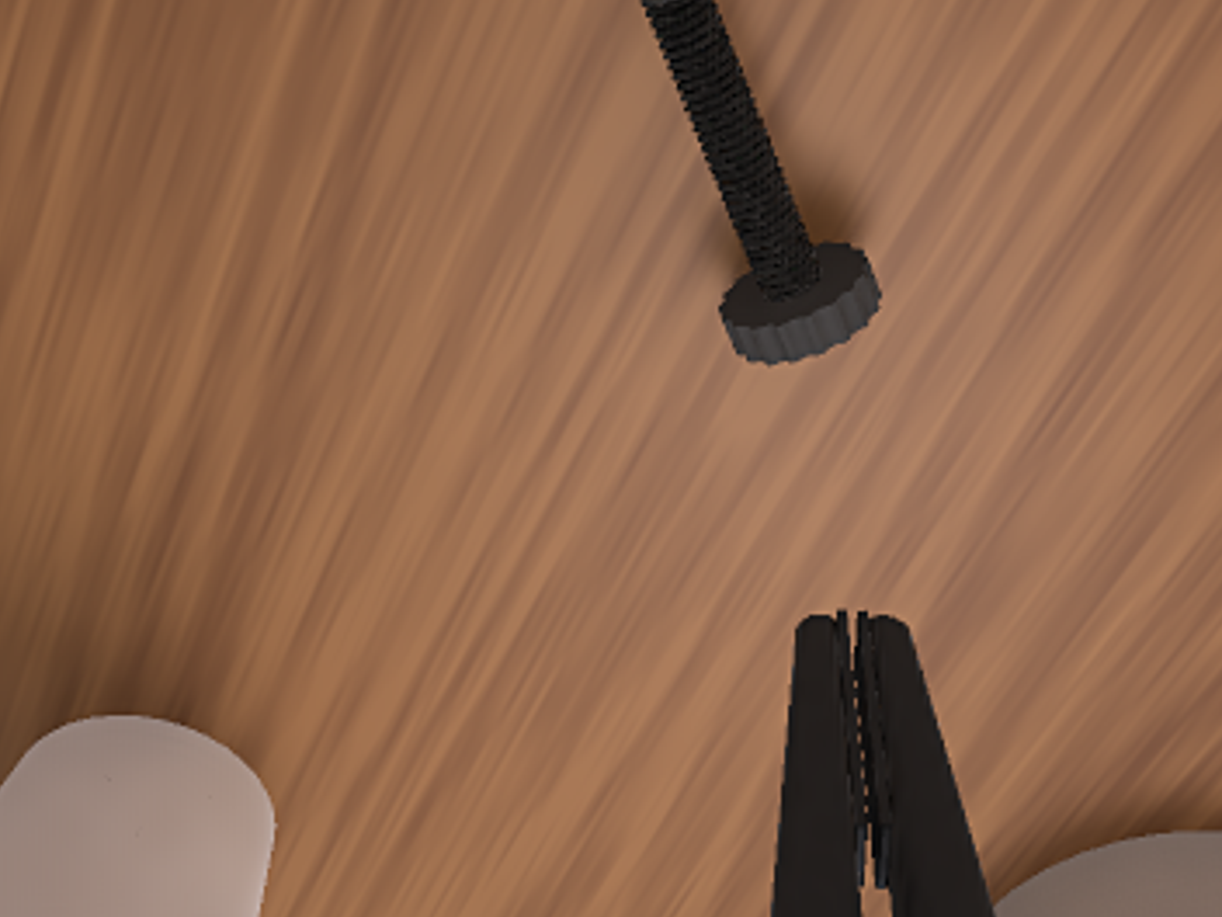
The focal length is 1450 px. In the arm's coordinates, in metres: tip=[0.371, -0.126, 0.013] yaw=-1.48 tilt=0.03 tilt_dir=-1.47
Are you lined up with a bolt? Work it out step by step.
Bolt: at (789, 276)
Spot straight below the gripper: (783, 148)
Offset right in the image ≈ 0.001 m
Offset up in the image ≈ -0.014 m
Image right, in the arm's axes = (cos(yaw), sin(yaw)) = (cos(-1.48), sin(-1.48)) = (0.091, -0.996)
Image up, in the arm's axes = (-sin(yaw), cos(yaw)) = (0.996, 0.091)
Move = offset right · image right + offset up · image up = 0.001 · (0.091, -0.996) + (-0.014) · (0.996, 0.091) = (-0.014, -0.002) m
Target = tip + move = (0.371, -0.126) + (-0.014, -0.002) = (0.357, -0.128) m
Length of the move = √((-0.014)² + (-0.002)²) = 0.014 m
Lined up (within 0.02 m)? 0.014 < 0.02, so yes
